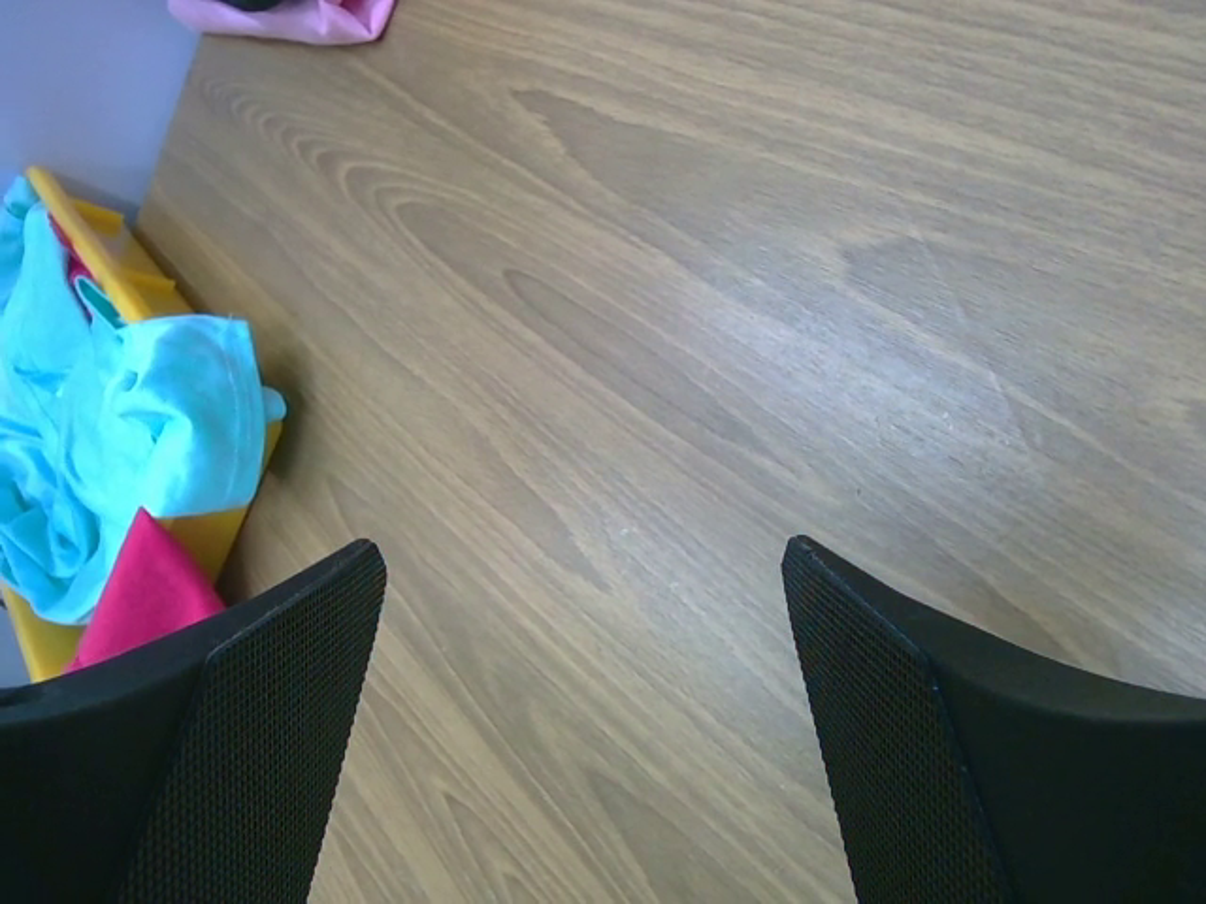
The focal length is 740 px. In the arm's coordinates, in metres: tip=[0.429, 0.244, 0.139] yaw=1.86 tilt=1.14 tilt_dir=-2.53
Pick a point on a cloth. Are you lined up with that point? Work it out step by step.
Cloth: pixel (157, 594)
Spot straight below the gripper: (797, 561)
Error right in the image ~ -0.343 m
Error up in the image ~ -0.012 m
Image right, in the arm's axes = (cos(yaw), sin(yaw)) = (cos(1.86), sin(1.86)) = (-0.285, 0.958)
Image up, in the arm's axes = (-sin(yaw), cos(yaw)) = (-0.958, -0.285)
Move = error right * image right + error up * image up = -0.343 * (-0.285, 0.958) + (-0.012) * (-0.958, -0.285) = (0.109, -0.325) m
New position = tip + move = (0.429, 0.244) + (0.109, -0.325) = (0.538, -0.081) m
Distance to move = sqrt(0.109**2 + (-0.325)**2) = 0.343 m
Lined up (within 0.02 m)? 0.343 >= 0.02, so no
